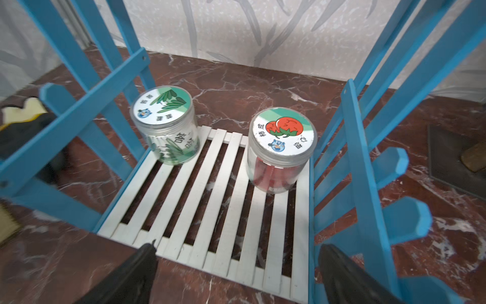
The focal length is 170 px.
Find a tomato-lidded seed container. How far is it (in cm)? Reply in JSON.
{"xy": [282, 134], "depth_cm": 20.9}
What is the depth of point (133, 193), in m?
0.257
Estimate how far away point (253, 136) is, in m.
0.208
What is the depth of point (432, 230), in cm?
25.0
